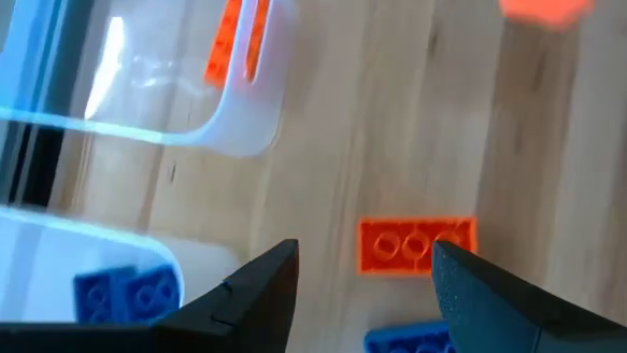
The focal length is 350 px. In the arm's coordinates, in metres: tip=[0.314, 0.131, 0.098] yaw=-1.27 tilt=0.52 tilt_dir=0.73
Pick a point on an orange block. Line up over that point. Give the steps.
Orange block: pixel (395, 242)
Going straight down, the gripper lands at: (395, 249)
Error right in the picture ≈ 0.000 m
Error up in the picture ≈ 0.004 m
Picture right, in the arm's axes = (cos(yaw), sin(yaw)) = (cos(-1.27), sin(-1.27)) = (0.296, -0.955)
Picture up, in the arm's axes = (-sin(yaw), cos(yaw)) = (0.955, 0.296)
Move = error right × picture right + error up × picture up = 0.000 × (0.296, -0.955) + 0.004 × (0.955, 0.296) = (0.004, 0.001) m
Target = tip + move = (0.314, 0.131) + (0.004, 0.001) = (0.318, 0.132) m
Distance to move = √(0.004² + 0.001²) = 0.004 m
Lined up before moving (within 0.02 m)? 0.004 < 0.02, so yes
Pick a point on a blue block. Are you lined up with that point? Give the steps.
Blue block: pixel (98, 299)
Going straight down, the gripper lands at: (395, 249)
Error right in the picture ≈ -0.194 m
Error up in the picture ≈ -0.034 m
Picture right, in the arm's axes = (cos(yaw), sin(yaw)) = (cos(-1.27), sin(-1.27)) = (0.296, -0.955)
Picture up, in the arm's axes = (-sin(yaw), cos(yaw)) = (0.955, 0.296)
Move = error right × picture right + error up × picture up = -0.194 × (0.296, -0.955) + (-0.034) × (0.955, 0.296) = (-0.090, 0.175) m
Target = tip + move = (0.314, 0.131) + (-0.090, 0.175) = (0.224, 0.306) m
Distance to move = √((-0.090)² + 0.175²) = 0.197 m
Lined up (within 0.02 m)? 0.197 ≥ 0.02, so no
